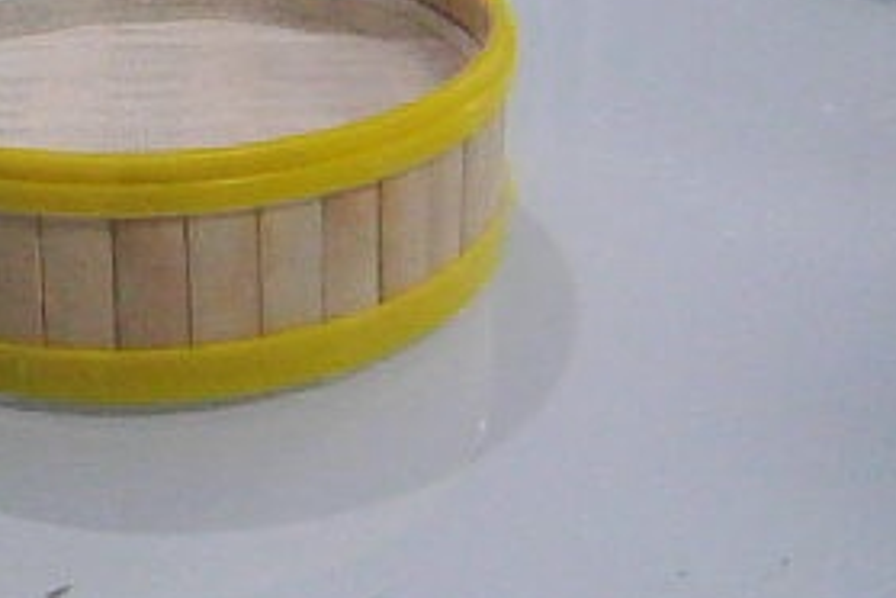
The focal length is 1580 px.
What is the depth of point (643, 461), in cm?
38.6
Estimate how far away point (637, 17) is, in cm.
66.0
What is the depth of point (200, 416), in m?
0.40
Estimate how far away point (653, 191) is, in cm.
51.4
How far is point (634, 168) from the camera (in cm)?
52.8
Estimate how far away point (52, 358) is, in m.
0.40
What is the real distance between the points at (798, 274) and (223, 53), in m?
0.20
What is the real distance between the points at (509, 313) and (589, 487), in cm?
7.9
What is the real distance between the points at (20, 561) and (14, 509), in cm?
1.8
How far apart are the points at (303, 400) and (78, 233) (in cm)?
7.5
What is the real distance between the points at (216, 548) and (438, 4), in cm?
22.3
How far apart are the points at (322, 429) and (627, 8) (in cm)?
33.1
